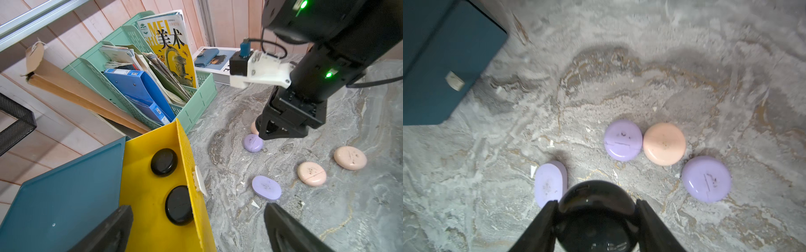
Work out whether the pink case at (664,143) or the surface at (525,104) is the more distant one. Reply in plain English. I'd go with the surface at (525,104).
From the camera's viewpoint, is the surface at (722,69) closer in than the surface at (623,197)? no
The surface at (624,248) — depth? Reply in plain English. Depth: 7.7 centimetres.
